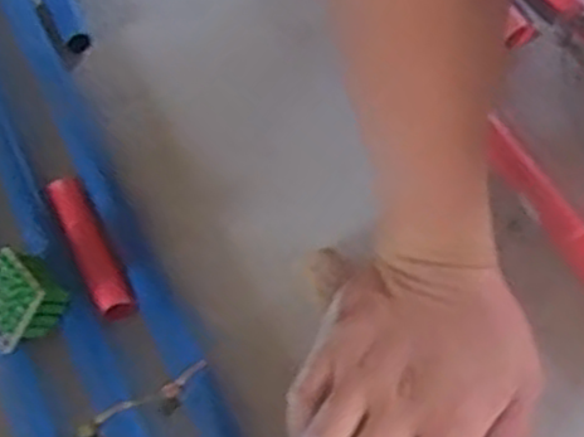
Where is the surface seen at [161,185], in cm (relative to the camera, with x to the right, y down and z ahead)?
(-8.3, -2.1, 55.9)

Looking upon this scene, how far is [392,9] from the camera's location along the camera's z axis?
14.31 inches

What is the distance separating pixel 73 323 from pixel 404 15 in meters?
0.247

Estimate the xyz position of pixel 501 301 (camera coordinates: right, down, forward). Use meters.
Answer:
(0.105, 0.041, 0.449)

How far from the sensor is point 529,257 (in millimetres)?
507

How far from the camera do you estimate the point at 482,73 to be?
1.312ft

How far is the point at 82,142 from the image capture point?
1.848 feet

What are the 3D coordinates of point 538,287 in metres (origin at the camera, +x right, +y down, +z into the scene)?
(0.137, 0.038, 0.502)

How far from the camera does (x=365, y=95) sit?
38.6 centimetres

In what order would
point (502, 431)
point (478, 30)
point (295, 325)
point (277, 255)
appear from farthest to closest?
point (277, 255) > point (295, 325) > point (502, 431) > point (478, 30)

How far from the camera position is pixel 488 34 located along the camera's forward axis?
15.40 inches

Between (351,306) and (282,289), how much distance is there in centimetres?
7.3

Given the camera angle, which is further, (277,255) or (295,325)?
(277,255)

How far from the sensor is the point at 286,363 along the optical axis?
47.4 centimetres

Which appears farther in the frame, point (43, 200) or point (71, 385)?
point (43, 200)

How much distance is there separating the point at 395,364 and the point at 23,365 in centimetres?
19.5

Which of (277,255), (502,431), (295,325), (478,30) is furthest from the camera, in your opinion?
(277,255)

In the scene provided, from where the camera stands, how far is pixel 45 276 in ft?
1.579

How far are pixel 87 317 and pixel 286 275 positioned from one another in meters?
0.117

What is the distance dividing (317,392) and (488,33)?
18.8 cm

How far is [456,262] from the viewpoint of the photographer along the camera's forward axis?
0.449 metres

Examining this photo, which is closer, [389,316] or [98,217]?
[389,316]

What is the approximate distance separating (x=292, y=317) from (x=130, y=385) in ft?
0.312
